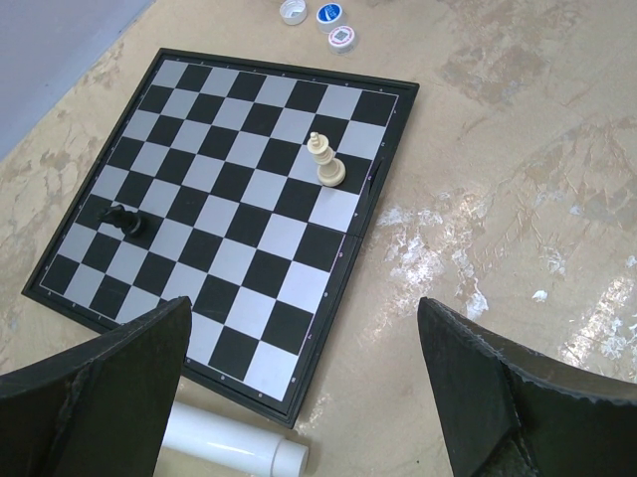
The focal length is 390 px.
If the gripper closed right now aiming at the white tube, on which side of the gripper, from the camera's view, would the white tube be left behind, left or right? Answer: left
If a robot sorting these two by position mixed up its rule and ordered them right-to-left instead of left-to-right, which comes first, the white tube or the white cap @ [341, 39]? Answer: the white cap
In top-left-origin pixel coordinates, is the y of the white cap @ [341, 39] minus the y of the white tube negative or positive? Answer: negative
